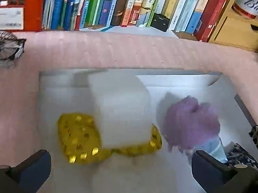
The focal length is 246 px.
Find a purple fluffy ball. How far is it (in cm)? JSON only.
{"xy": [190, 123], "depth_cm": 29.0}
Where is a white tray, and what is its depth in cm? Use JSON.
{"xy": [223, 97], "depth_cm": 38.9}
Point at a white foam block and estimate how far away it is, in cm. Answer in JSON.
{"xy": [121, 103], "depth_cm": 20.6}
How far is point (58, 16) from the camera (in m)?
0.415
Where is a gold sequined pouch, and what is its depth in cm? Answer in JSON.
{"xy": [78, 139], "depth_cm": 23.5}
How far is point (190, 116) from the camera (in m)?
0.295
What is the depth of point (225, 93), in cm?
38.7
